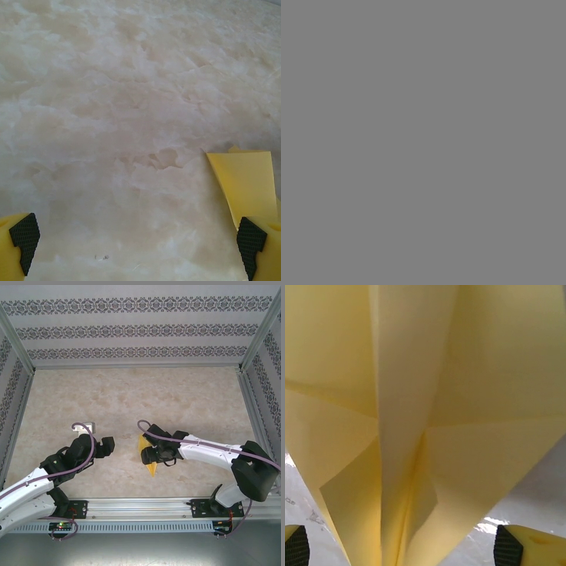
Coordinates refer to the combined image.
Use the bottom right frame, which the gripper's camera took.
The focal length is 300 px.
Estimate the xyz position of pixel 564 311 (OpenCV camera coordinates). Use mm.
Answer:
(44, -37, 100)

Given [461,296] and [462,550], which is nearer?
[461,296]

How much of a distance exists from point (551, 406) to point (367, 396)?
6.0 cm

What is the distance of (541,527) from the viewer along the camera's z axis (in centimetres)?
12.9

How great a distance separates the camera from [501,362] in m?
0.104

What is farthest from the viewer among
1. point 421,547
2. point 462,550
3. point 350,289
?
point 462,550

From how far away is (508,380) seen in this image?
0.104 meters

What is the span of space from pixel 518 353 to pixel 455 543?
7.2cm

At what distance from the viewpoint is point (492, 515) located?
5.15 inches

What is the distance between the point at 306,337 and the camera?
9.3 cm

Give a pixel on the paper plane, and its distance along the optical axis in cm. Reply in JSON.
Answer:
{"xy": [477, 376], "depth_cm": 10.6}

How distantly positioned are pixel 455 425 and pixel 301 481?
8.0 cm

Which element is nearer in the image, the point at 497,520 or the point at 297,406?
the point at 297,406

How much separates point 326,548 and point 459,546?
0.064 metres

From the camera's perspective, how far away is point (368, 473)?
9.9 centimetres

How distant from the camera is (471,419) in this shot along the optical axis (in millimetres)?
107

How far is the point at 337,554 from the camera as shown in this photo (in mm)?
144

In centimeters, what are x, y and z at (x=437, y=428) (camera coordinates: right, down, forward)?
(0.4, 0.1, 10.9)
